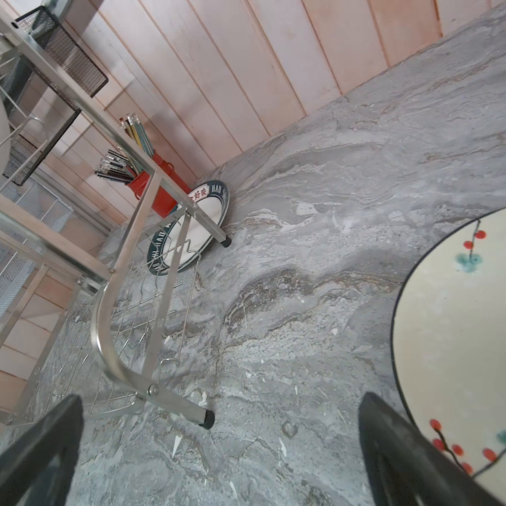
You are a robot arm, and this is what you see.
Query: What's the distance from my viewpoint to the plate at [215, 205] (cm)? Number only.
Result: 51.6
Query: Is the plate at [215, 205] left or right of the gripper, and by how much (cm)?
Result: 0.3 to the left
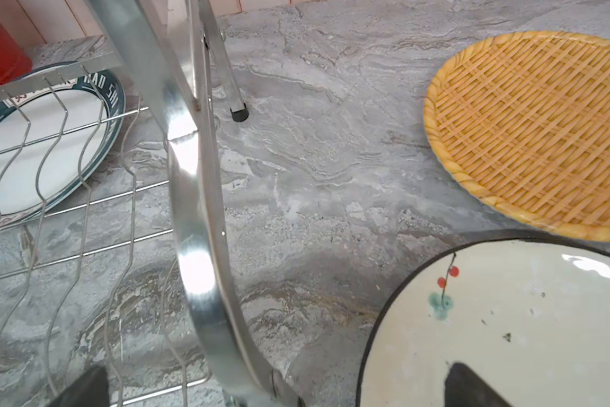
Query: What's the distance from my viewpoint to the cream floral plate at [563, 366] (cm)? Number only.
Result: 18.6
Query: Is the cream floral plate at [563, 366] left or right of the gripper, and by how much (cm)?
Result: 15.3 to the right
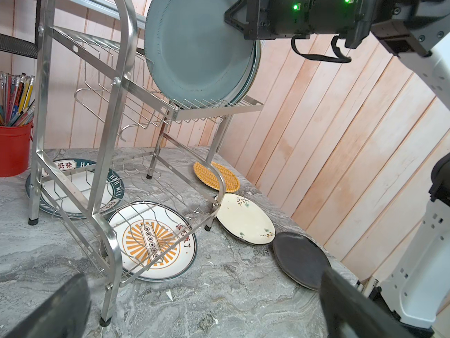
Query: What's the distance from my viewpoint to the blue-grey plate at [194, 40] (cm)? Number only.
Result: 42.6
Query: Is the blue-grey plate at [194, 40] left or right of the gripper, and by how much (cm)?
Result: 1.0 to the left
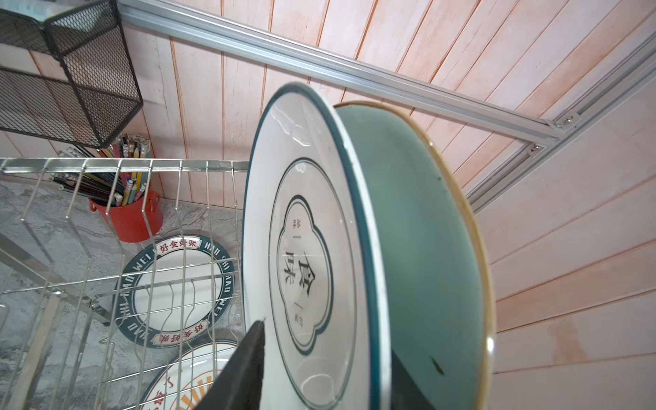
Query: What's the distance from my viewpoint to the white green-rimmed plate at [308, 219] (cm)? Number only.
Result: 14.3
